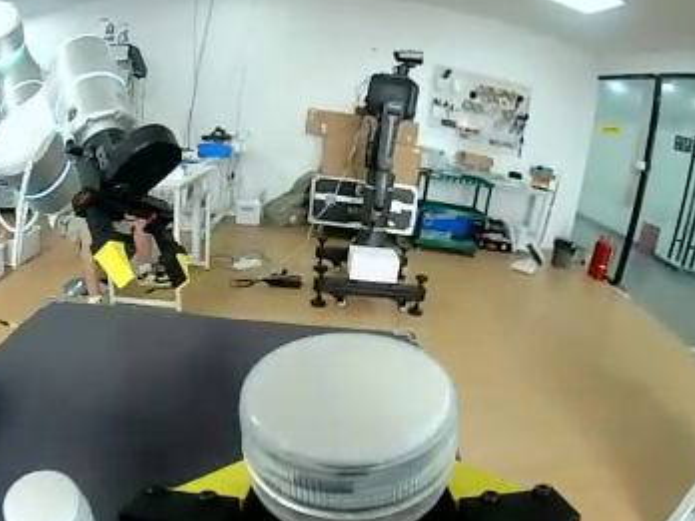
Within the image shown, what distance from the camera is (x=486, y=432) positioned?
5.377 ft

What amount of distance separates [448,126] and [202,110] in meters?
2.58

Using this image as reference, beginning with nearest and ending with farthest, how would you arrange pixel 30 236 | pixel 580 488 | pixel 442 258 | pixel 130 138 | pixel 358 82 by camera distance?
1. pixel 130 138
2. pixel 580 488
3. pixel 30 236
4. pixel 442 258
5. pixel 358 82

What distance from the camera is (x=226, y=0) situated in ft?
12.26

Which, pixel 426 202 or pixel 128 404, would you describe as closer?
pixel 128 404

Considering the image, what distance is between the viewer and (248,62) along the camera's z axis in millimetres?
3965

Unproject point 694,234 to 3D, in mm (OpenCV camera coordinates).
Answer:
(2898, -319, 2683)

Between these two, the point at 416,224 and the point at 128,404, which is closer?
the point at 128,404

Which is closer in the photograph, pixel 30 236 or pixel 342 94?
pixel 30 236

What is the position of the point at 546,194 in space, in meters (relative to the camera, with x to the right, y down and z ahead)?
(2.218, -0.791, 4.368)

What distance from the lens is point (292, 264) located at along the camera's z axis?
3177 millimetres

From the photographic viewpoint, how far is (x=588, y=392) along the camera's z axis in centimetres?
194.7

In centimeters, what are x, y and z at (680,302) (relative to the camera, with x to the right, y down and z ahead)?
(283.9, 27.4, 279.1)

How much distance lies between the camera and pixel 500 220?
440.8 centimetres

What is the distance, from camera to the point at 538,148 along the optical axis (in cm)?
431.7

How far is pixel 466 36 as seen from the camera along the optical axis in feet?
12.88

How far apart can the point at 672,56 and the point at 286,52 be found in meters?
3.81

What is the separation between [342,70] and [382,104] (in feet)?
6.48

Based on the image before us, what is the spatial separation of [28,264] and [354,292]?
2506 mm

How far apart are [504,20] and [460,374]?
12.533ft

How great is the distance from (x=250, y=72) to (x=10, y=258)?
9.409 feet

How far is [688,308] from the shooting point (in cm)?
268.1

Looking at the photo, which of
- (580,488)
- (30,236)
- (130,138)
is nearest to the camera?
(130,138)
